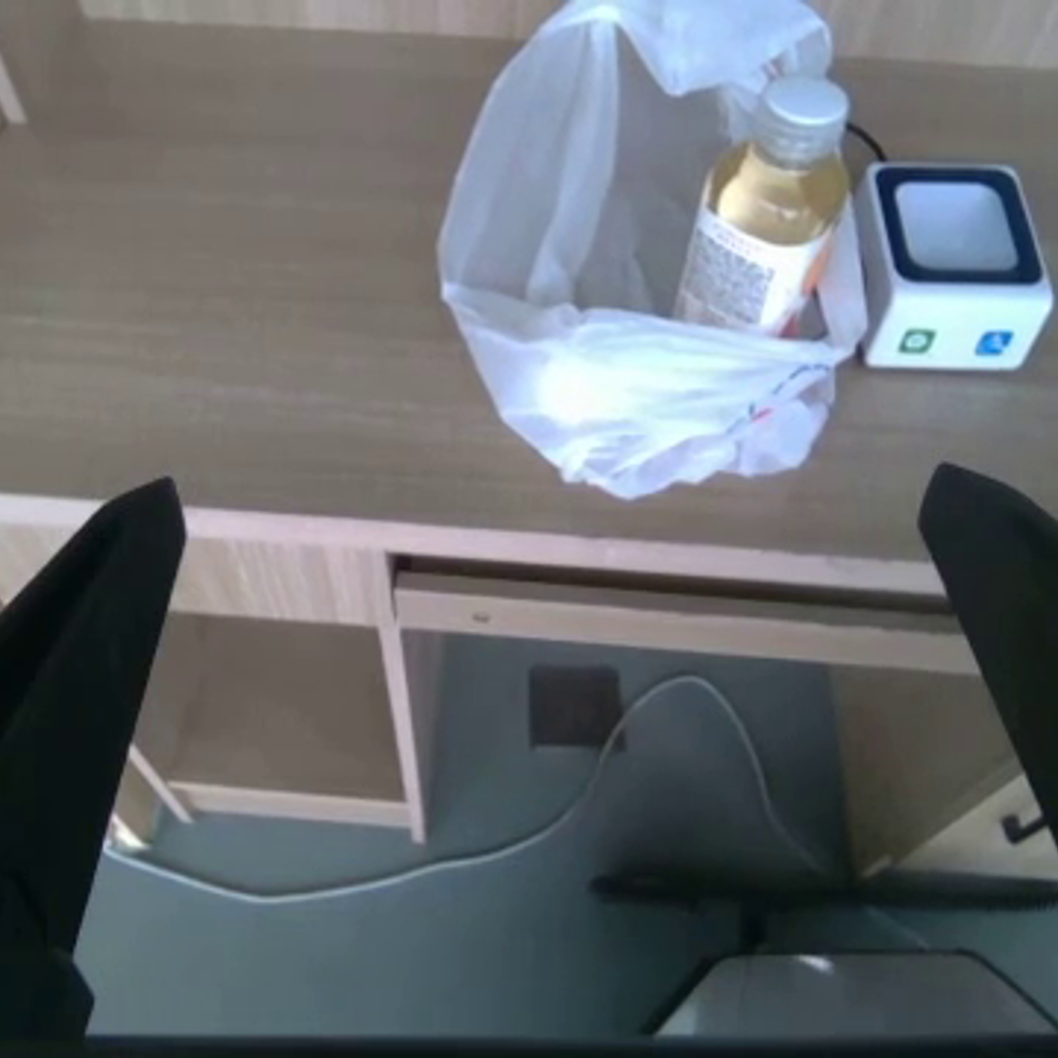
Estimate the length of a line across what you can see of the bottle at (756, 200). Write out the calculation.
Physical size: about 6.2 cm
Opposite edges: (705, 183), (834, 226)
Size in the image = sqrt((834 - 705)^2 + (226 - 183)^2) = 136 px
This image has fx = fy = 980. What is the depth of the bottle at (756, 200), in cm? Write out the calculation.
Depth = focal length * physical size / size in the image = 980 * 6.2 / 136 = 44.7 cm
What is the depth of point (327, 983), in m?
1.033
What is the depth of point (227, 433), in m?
0.540
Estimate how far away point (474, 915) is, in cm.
106.6
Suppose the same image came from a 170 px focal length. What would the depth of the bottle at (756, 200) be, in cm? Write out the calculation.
Depth = focal length * physical size / size in the image = 170 * 6.2 / 136 = 7.8 cm
